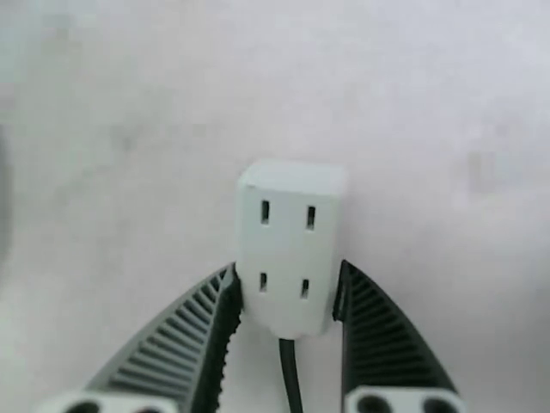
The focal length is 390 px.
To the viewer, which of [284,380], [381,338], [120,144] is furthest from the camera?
[284,380]

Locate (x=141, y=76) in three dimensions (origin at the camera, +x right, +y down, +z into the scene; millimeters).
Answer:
(-34, -34, 106)

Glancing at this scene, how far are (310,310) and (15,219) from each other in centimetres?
9.8

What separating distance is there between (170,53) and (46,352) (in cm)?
12.5

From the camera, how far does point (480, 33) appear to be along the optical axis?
0.332ft

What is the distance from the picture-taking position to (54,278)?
0.14 meters

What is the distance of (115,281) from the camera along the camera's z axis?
0.14 metres

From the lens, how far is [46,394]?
0.532 ft

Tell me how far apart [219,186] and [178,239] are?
0.080 feet

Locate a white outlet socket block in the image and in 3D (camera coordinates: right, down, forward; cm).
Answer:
(290,219), at (0.7, 0.5, 10.7)

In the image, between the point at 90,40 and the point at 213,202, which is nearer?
the point at 90,40

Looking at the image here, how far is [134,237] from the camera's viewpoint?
130mm

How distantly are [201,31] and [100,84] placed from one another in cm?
3.2

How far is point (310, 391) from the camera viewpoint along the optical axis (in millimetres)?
157

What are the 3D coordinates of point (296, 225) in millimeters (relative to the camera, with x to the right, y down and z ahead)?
(8, 7, 108)

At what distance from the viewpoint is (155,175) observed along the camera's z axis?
0.391 ft

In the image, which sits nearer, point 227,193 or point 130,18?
point 130,18

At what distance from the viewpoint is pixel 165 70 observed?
106 mm
